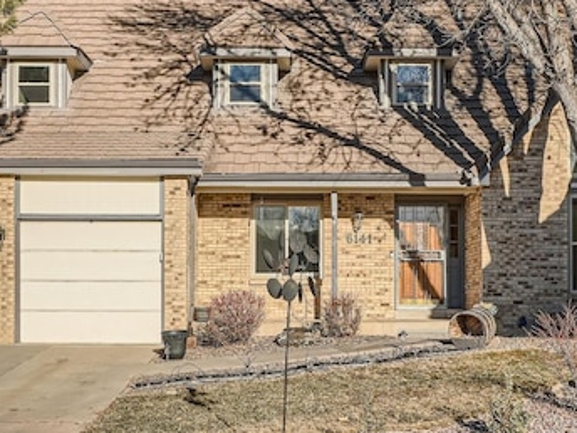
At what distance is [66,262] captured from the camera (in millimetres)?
14225

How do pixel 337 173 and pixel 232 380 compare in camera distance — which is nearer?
pixel 232 380

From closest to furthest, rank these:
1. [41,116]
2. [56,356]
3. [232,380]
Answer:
[232,380] → [56,356] → [41,116]

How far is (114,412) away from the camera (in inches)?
373

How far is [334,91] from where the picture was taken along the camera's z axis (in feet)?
55.1

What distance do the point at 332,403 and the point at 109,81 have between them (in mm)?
9414

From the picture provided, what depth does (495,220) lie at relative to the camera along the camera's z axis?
15107 millimetres

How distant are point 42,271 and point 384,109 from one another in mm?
6999

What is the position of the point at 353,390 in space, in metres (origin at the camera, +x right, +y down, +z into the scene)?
(0.75, 2.00, 10.03)

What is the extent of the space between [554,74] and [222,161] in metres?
5.79

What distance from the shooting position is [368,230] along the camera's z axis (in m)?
15.9

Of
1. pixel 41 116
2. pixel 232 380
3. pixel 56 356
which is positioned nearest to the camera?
pixel 232 380

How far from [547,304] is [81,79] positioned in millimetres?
9637

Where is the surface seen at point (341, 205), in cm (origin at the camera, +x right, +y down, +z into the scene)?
(98, -21, 1587)

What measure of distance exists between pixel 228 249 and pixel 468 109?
5.29 m

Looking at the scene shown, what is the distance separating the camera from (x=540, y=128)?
15196mm

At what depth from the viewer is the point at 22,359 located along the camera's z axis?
12.8 metres

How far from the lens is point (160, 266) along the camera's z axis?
1412cm

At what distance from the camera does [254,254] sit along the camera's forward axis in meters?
16.1

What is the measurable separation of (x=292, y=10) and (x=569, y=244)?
7.76m

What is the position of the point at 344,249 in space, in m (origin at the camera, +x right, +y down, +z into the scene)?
(1.04, 0.59, 15.84)

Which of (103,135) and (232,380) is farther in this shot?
(103,135)

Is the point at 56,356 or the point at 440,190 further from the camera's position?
the point at 440,190
